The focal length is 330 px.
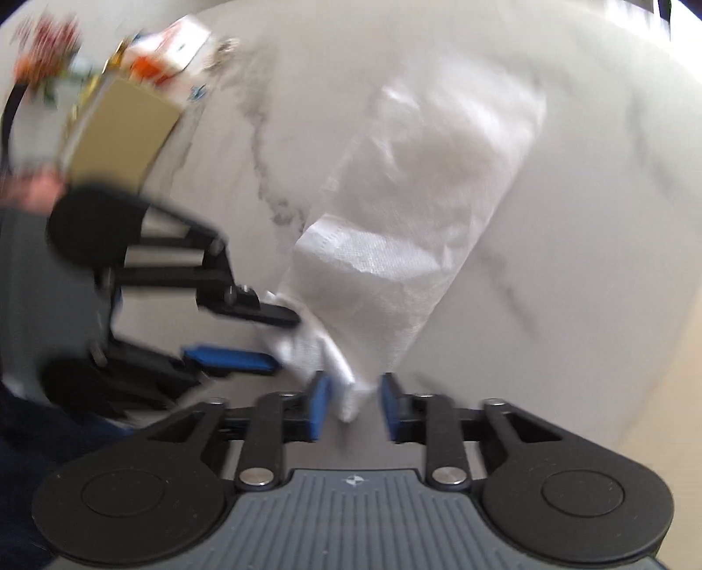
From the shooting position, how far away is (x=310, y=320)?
0.639 feet

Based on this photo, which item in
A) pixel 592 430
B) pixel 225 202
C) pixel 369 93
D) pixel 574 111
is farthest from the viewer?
pixel 225 202

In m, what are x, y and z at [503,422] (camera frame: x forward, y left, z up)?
(0.074, -0.039, -0.031)

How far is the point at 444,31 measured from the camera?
208 millimetres

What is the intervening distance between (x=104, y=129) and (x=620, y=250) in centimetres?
51.9

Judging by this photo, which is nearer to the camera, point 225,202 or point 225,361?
point 225,361

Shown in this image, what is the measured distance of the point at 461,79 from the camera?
0.196 meters

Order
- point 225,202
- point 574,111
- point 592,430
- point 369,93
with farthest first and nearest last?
point 225,202 > point 369,93 > point 574,111 > point 592,430

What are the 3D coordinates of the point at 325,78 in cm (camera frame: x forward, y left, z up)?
(25.4, 2.6, 21.1)

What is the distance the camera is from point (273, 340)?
0.652 feet

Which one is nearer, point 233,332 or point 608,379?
point 608,379

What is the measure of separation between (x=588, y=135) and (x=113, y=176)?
51.3 cm

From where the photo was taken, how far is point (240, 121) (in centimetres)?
29.5

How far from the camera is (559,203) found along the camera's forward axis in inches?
6.25

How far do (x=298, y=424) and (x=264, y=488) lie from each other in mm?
33

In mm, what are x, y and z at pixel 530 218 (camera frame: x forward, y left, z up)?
(166, -102, 49)

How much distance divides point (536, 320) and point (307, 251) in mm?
137

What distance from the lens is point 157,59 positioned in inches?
14.79

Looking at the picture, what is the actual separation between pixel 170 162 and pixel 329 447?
0.383 metres

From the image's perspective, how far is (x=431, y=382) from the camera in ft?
0.584

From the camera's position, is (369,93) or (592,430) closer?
(592,430)

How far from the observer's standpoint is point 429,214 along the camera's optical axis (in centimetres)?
19.0

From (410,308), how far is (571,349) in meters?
0.096
